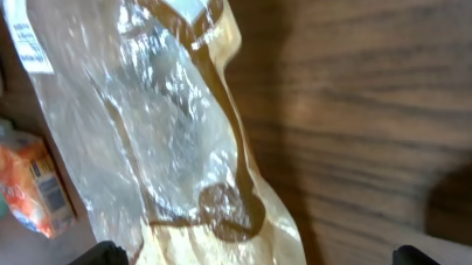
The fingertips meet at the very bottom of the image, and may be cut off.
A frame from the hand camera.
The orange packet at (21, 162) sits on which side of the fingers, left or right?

left

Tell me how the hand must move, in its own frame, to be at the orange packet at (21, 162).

left: 0.170 m, down: 0.061 m, forward: 0.152 m

